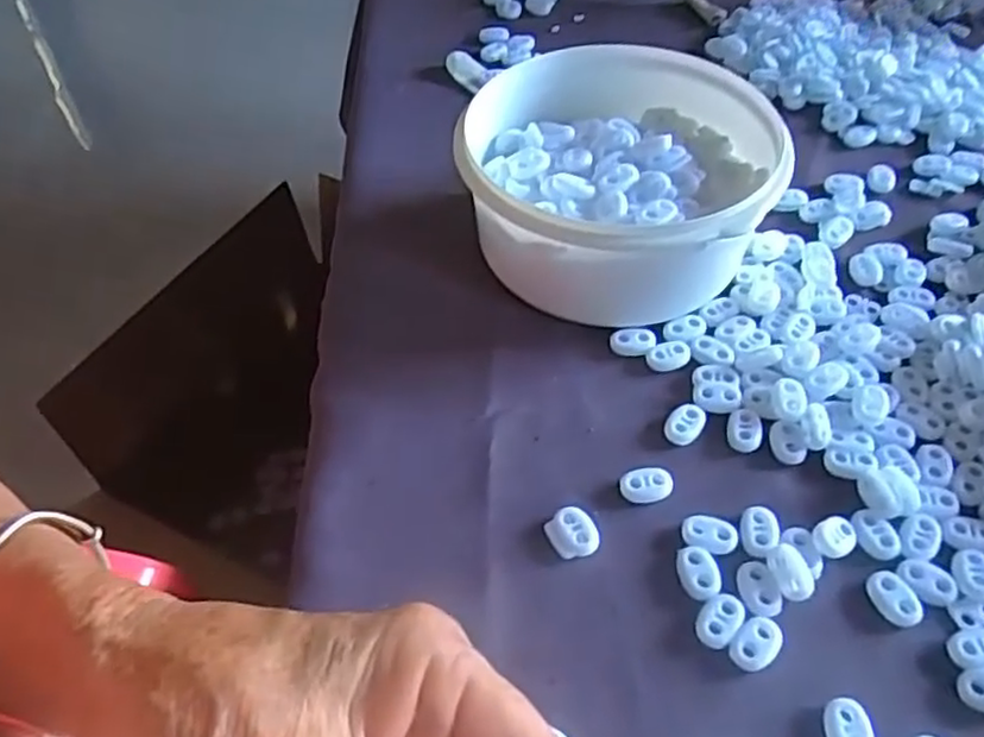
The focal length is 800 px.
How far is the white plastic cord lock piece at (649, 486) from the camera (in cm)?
35.0
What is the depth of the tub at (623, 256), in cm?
42.3
